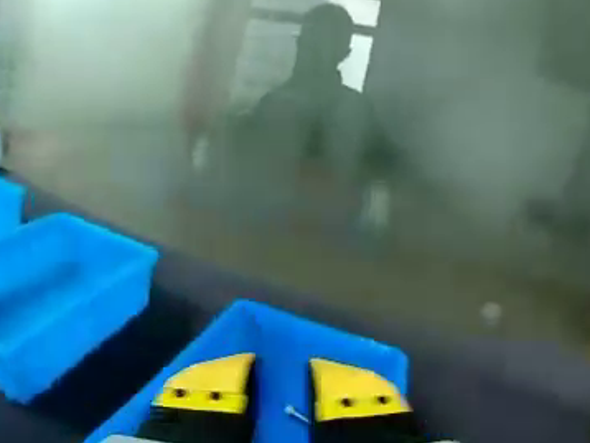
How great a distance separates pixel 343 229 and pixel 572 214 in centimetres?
26.6

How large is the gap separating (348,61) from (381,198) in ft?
0.467

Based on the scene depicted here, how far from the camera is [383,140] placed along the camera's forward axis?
333 mm

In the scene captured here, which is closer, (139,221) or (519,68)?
(519,68)

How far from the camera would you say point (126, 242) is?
10.35 inches

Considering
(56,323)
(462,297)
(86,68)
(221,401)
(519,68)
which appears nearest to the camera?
(221,401)

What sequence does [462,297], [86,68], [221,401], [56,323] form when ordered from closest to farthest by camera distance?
1. [221,401]
2. [56,323]
3. [462,297]
4. [86,68]

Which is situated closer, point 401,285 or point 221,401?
point 221,401

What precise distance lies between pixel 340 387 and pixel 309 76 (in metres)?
0.310

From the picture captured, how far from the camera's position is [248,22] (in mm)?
330

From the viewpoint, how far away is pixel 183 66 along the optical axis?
1.176 ft

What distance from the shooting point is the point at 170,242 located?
0.408 m

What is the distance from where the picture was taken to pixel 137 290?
246 millimetres

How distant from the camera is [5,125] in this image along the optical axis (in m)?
0.460

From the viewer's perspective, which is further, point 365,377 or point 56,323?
point 56,323

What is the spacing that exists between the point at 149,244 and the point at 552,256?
47.1 centimetres

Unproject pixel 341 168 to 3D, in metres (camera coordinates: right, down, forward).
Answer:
(0.048, -0.053, 0.349)

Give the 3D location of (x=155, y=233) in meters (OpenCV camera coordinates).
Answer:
(-0.176, 0.017, 0.418)

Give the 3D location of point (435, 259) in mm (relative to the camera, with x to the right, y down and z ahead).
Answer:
(149, 42, 350)

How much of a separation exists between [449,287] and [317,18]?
31.8cm

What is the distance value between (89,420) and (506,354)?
38.5cm

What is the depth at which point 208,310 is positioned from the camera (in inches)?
11.75

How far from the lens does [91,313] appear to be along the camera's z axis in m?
0.192
